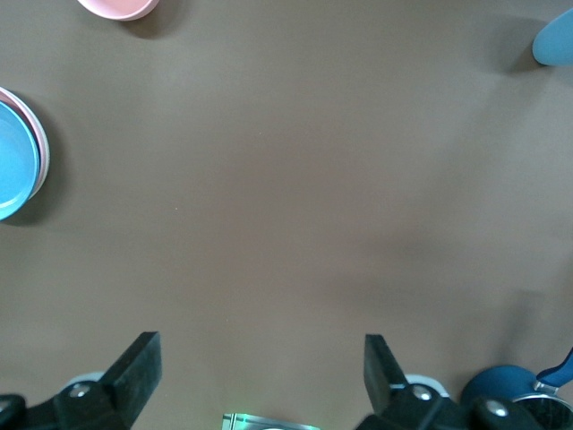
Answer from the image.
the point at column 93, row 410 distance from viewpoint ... 9.6 centimeters
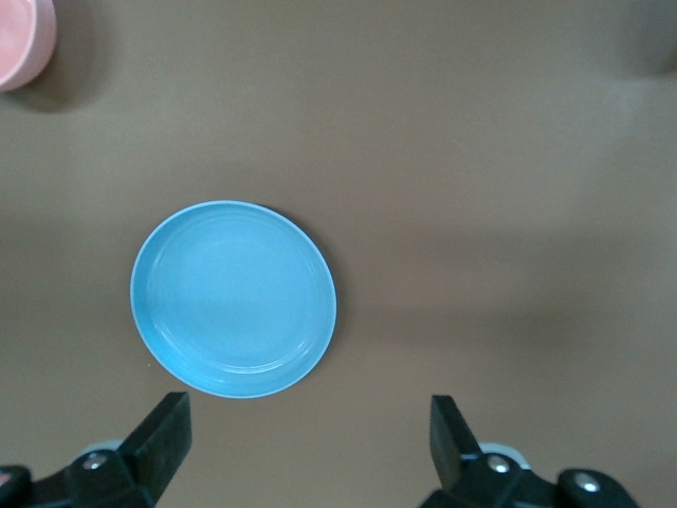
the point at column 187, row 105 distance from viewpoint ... 37.4 centimeters
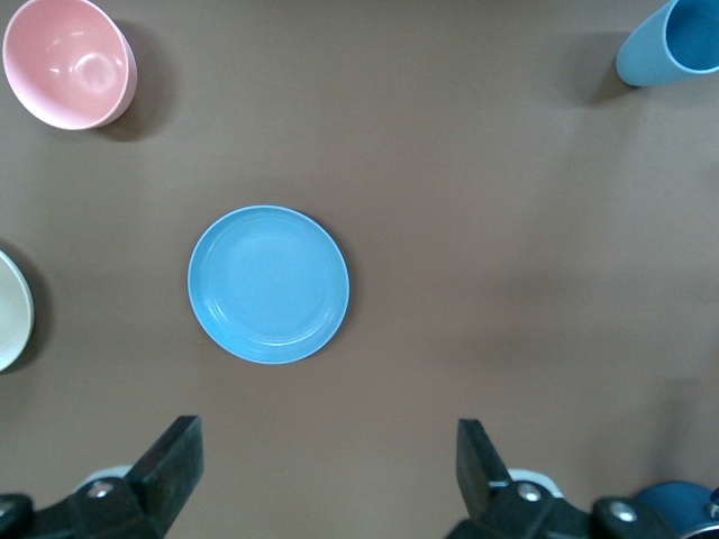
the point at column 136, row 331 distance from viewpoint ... 57.0 centimeters
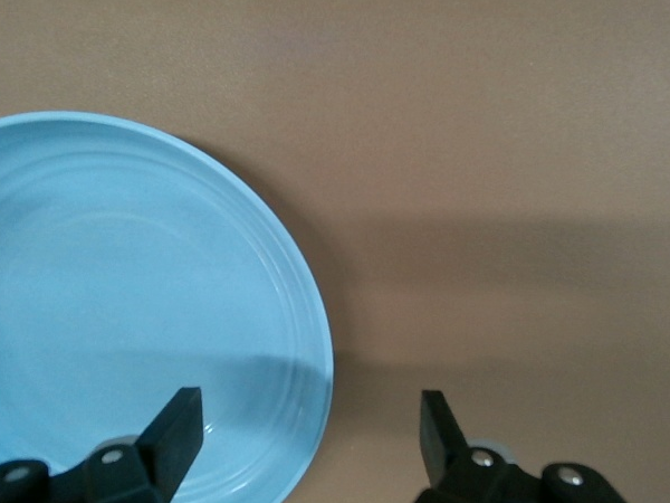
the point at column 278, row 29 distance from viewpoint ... 17.0 centimeters
